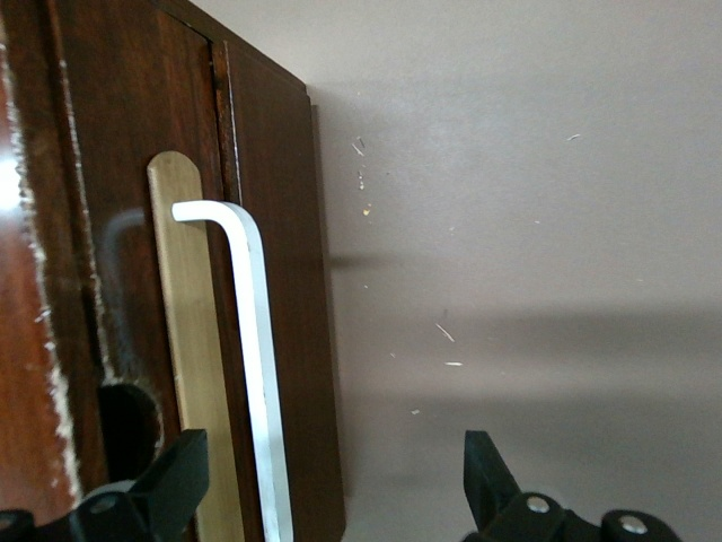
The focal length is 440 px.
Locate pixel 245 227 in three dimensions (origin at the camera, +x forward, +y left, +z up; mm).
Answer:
(167, 46, 19)

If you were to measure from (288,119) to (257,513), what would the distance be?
218mm

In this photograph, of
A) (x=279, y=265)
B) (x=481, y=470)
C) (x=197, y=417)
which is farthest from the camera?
(x=279, y=265)

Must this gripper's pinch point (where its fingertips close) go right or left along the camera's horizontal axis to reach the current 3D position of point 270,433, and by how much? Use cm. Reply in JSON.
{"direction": "left", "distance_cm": 2.8}

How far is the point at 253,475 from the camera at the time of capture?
0.671 feet

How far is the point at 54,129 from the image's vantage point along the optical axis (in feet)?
0.421

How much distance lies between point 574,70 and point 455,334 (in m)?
0.183

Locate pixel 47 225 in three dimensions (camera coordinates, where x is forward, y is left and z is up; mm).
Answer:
(127, 93, 15)

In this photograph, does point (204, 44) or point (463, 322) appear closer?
point (204, 44)

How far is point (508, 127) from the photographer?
10.94 inches

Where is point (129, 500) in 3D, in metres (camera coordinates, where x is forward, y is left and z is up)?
(0.108, 0.059, -0.056)

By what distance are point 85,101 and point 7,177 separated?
0.033 m

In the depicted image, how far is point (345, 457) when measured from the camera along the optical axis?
1.123ft

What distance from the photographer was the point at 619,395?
281mm

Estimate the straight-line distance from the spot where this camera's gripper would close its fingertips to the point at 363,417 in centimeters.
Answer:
17.6

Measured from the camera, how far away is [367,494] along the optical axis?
34.2 cm

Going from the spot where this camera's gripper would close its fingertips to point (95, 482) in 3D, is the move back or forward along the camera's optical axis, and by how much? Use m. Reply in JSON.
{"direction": "back", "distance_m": 0.026}

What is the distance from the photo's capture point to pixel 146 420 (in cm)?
15.6

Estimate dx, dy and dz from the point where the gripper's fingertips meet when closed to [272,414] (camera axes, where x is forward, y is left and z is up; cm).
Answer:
(1.2, 2.7, 0.6)

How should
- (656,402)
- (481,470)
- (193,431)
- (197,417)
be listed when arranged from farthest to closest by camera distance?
(656,402), (197,417), (193,431), (481,470)

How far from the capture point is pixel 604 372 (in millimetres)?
282

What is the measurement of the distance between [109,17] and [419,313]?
0.773ft

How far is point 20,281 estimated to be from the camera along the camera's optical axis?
0.416ft

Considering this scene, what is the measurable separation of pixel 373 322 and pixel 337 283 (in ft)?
0.127

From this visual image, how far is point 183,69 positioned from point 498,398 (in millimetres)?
269

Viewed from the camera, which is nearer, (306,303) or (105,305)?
(105,305)
